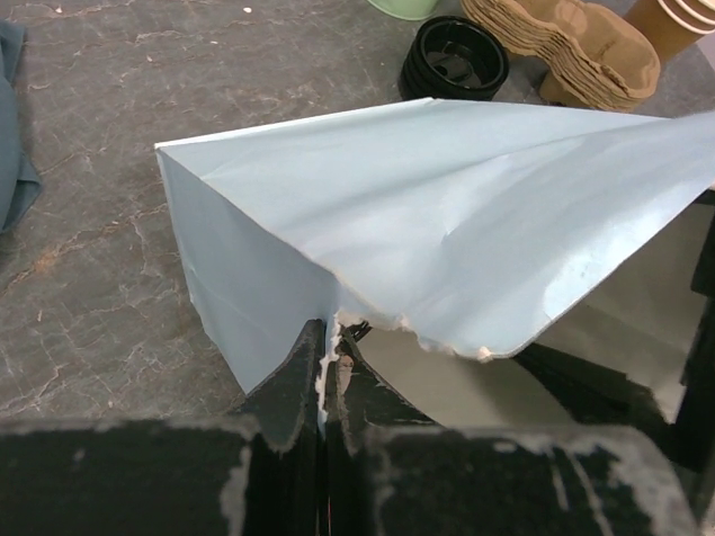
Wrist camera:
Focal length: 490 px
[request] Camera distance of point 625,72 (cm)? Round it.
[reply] 52
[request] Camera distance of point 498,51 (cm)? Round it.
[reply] 45
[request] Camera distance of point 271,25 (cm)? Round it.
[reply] 45
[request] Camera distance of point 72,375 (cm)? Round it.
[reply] 29
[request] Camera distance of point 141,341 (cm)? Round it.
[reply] 31
